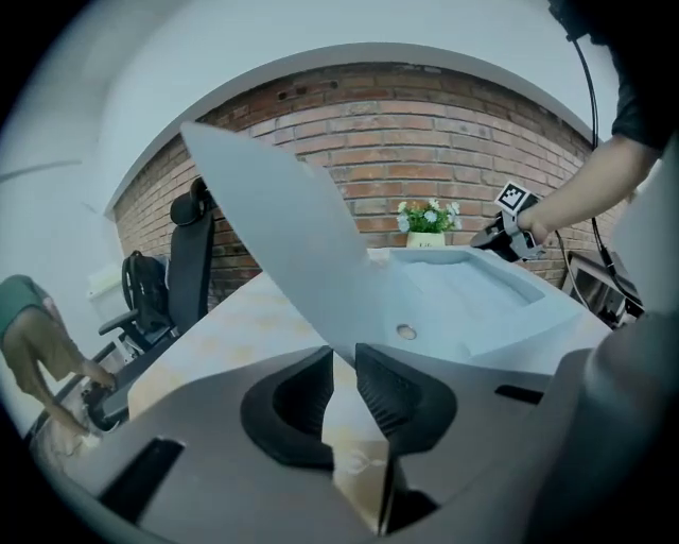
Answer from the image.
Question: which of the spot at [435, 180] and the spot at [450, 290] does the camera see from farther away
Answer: the spot at [435, 180]

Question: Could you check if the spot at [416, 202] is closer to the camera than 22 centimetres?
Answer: no

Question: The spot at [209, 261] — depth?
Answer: 44 centimetres

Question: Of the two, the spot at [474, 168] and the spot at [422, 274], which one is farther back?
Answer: the spot at [474, 168]

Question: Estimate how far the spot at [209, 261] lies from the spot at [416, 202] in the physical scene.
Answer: 73 centimetres

